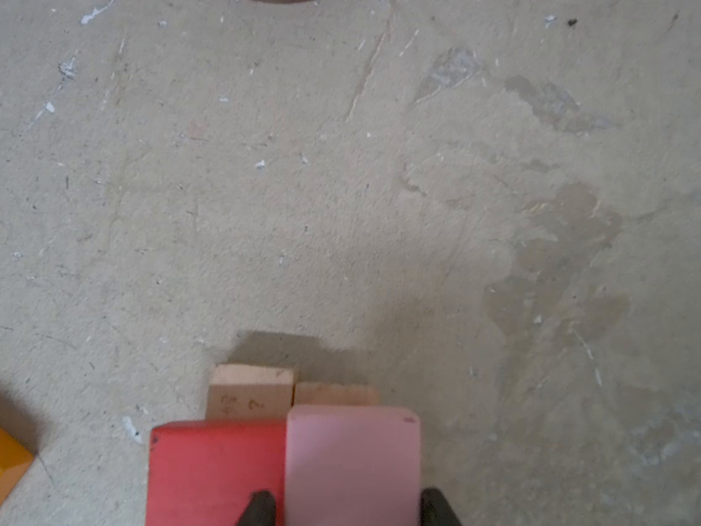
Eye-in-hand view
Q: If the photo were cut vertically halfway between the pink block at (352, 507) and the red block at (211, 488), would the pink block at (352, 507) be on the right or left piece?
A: right
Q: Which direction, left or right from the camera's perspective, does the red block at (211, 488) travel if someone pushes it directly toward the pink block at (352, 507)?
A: right
